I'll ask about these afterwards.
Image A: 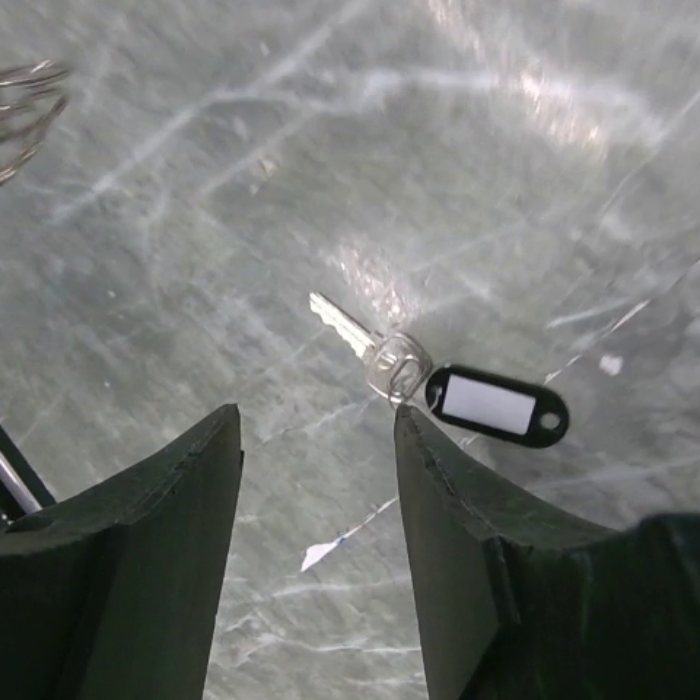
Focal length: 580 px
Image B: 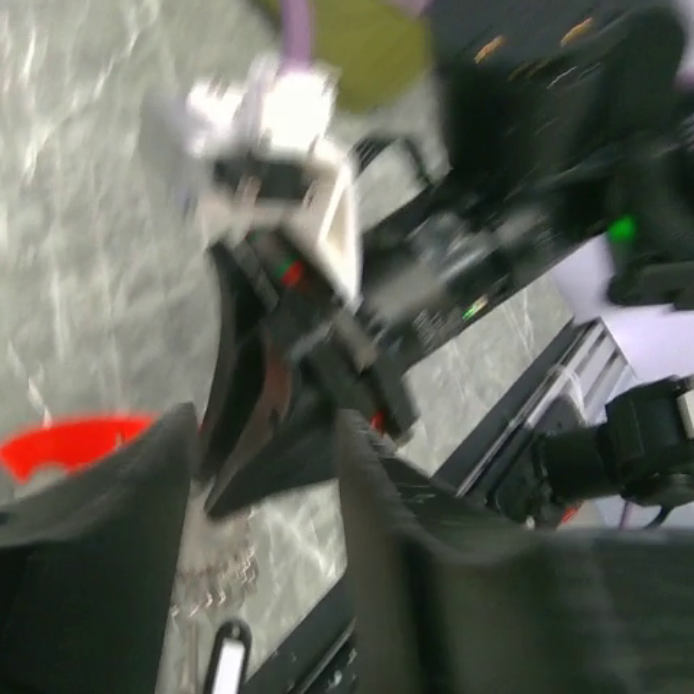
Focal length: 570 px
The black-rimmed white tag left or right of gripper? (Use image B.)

Left

